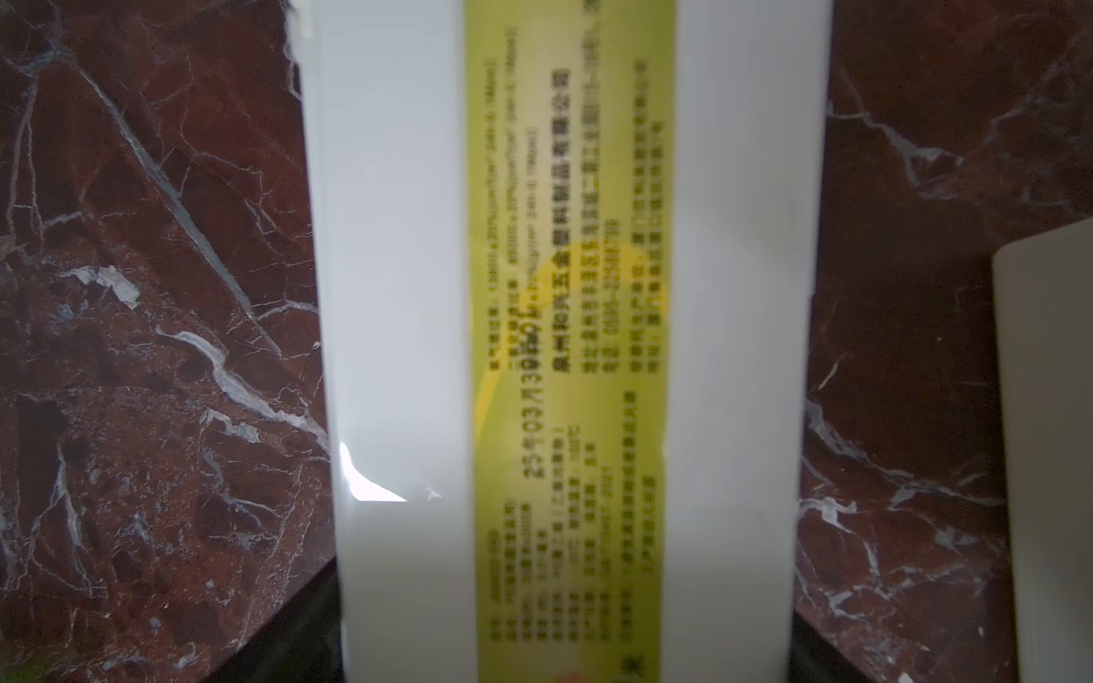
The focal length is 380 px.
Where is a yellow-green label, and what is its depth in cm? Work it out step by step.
Location: (571, 77)
Endpoints: (473, 341), (668, 341)
Apparent size = 668 - 473 = 195 px
Actual size ≈ 3.1 cm
Distance from the camera = focal length · actual size / apparent size = 380 · 3.1 / 195 = 6.0 cm
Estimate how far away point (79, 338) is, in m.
0.219
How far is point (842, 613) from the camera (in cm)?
16.9
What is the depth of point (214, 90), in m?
0.218
